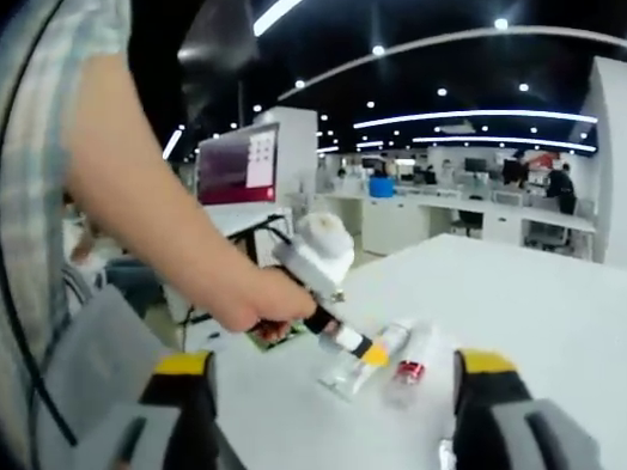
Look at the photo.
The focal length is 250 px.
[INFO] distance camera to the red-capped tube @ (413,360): 27 centimeters
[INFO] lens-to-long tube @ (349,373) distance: 31 centimeters
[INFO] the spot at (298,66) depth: 312 centimeters
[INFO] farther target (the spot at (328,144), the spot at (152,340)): The spot at (328,144)
